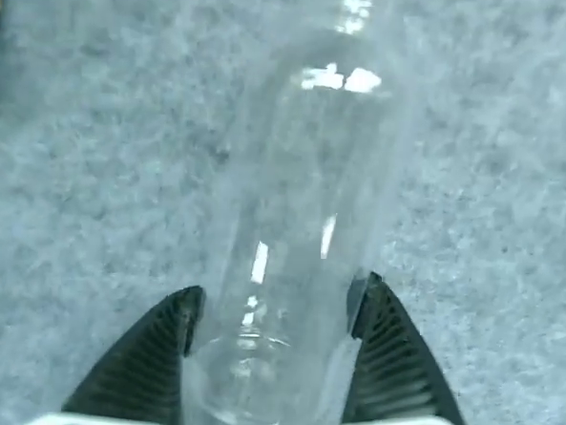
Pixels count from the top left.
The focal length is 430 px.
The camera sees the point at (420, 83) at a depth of 4.6 inches.
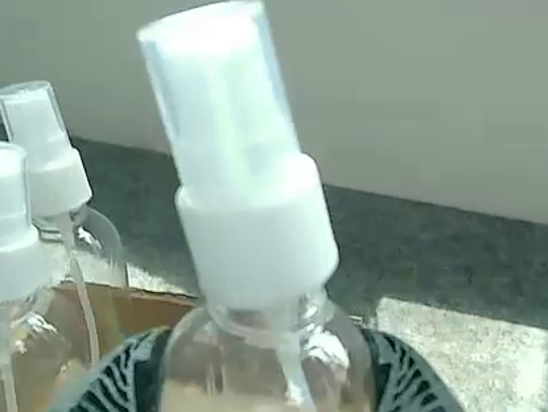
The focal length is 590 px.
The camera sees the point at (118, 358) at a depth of 4.3 inches.
